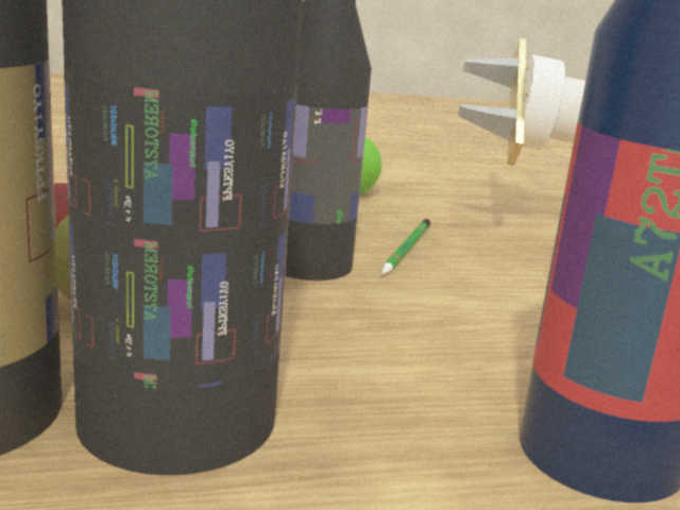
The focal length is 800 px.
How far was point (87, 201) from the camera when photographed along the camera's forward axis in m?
0.300

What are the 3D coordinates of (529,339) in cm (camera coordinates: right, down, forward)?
(11.4, 5.1, 47.9)

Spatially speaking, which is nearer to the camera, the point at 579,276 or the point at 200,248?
the point at 200,248

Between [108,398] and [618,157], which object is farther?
[108,398]

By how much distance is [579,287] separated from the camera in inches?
12.62

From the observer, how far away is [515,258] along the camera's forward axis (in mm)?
613

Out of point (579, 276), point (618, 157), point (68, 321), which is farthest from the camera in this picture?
point (68, 321)

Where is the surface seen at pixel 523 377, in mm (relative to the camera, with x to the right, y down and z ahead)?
(99, 67, 433)

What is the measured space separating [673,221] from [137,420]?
8.62 inches

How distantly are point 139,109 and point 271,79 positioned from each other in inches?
1.88

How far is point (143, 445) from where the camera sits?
32.5 cm

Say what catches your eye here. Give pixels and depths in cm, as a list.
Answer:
- pen [405, 247]: 59.6 cm

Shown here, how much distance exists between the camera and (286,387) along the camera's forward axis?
0.403 metres

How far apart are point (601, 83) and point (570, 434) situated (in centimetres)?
14.5

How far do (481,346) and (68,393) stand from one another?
0.225m

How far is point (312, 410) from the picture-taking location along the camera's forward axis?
384 mm

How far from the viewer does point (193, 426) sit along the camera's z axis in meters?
0.324

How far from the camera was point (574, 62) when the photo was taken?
1376 millimetres
